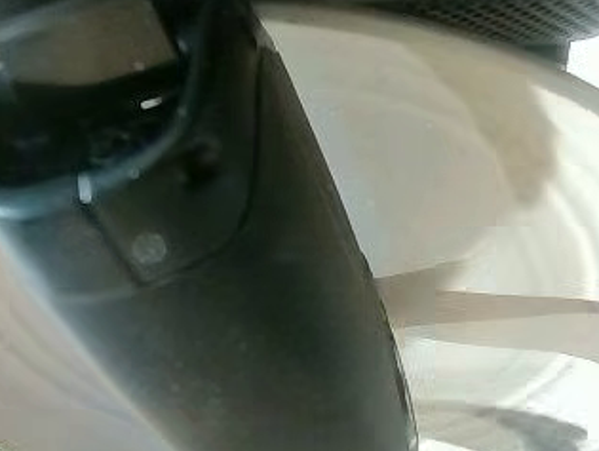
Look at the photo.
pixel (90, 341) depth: 68 mm
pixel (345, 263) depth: 69 mm
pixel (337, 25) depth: 66 mm
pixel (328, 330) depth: 69 mm
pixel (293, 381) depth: 72 mm
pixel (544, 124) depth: 83 mm
